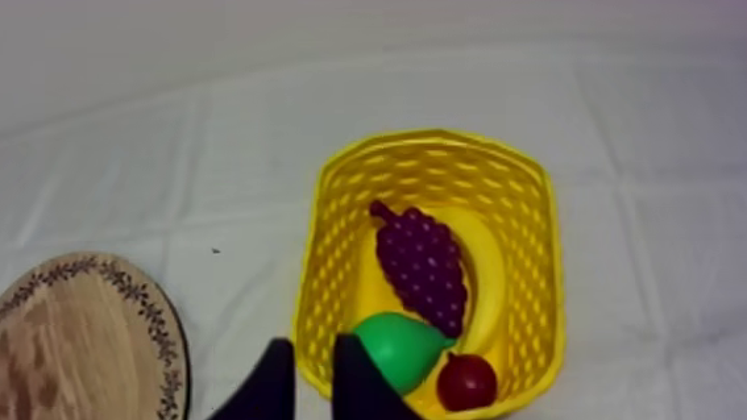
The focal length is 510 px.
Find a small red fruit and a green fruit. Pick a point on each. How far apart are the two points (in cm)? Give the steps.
Small red fruit: pixel (468, 379), depth ≈ 35.2 cm
Green fruit: pixel (403, 342), depth ≈ 36.3 cm
Difference in the image plane ≈ 5.4 cm
Depth difference = 36.3 − 35.2 = 1.1 cm
Distance = √(difference in the image plane² + depth difference²) = √(5.4² + 1.1²) = 5.5 cm
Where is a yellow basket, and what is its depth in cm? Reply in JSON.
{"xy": [427, 169], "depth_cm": 43.0}
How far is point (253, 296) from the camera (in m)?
0.465
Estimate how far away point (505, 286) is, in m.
0.398
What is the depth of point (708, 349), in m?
0.364
